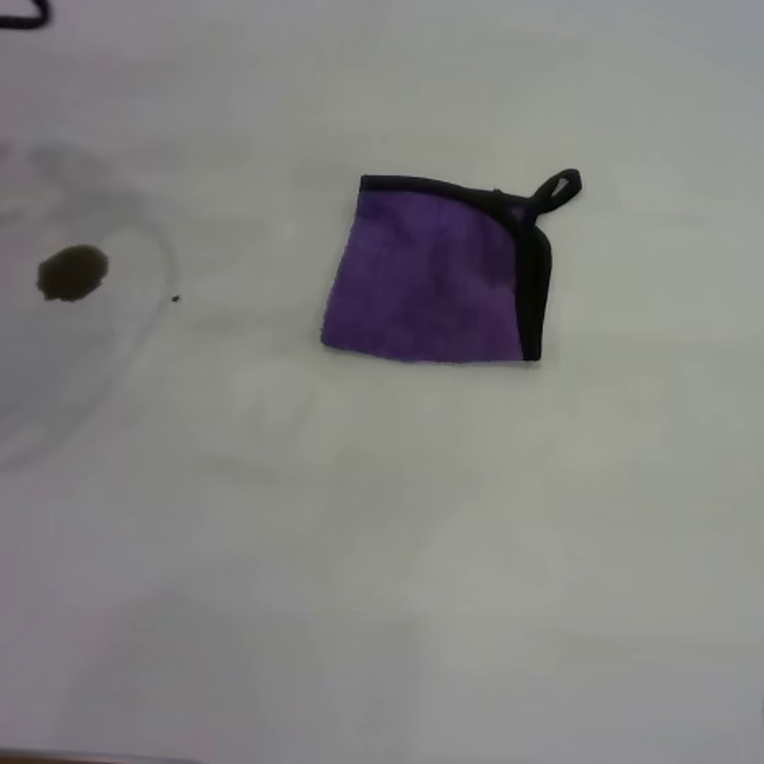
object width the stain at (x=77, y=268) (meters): 0.038
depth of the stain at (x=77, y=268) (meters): 0.570
